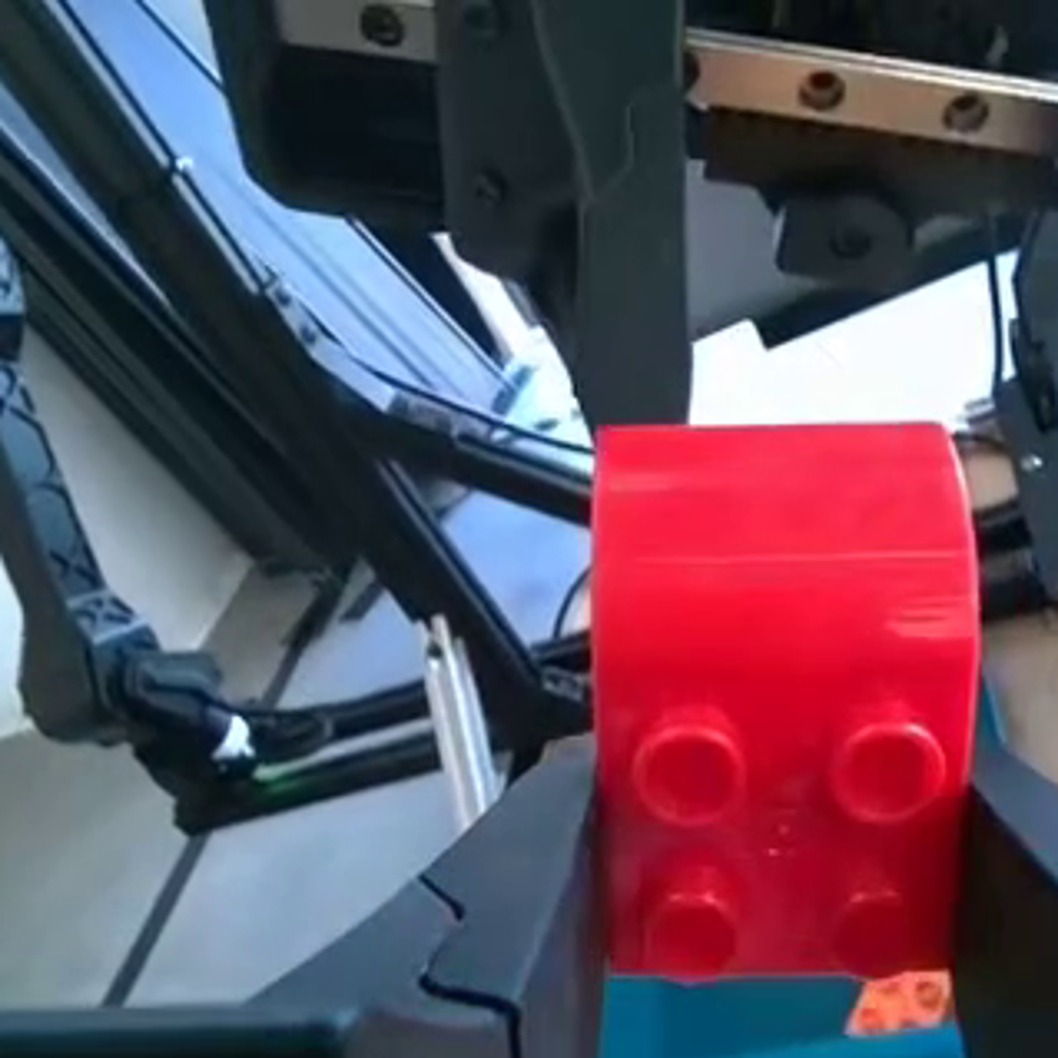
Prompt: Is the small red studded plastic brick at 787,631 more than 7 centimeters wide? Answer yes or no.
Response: No.

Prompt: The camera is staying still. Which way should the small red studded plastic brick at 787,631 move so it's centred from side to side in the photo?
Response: left

